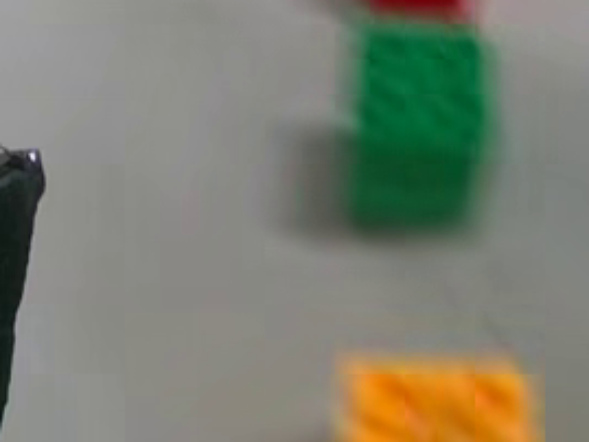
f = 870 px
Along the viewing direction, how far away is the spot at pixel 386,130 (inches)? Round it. 7 inches
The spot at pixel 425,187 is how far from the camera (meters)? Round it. 0.19 meters
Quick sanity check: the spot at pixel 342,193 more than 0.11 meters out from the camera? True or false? true
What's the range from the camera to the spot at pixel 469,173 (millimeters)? 183 millimeters
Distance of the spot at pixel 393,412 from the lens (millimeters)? 149 millimeters
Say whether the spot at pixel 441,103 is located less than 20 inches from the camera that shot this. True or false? true
